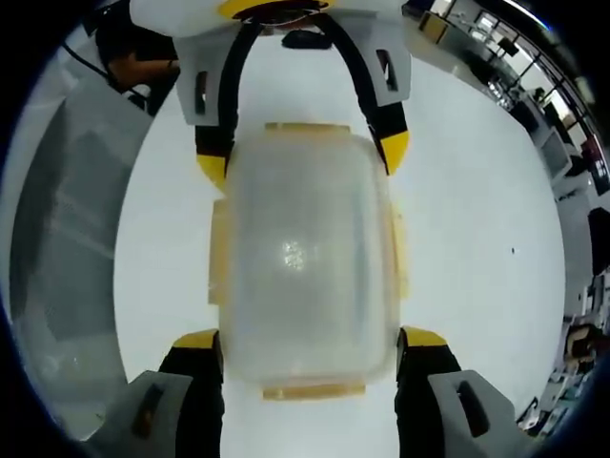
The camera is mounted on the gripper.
The range from the camera to the spot at pixel [194, 113] is 9.1 cm.
From where the picture was taken, the spot at pixel [274, 310] is about 10.8 cm away.
As for the spot at pixel [270, 132] and the spot at pixel [349, 107], the farther away is the spot at pixel [349, 107].
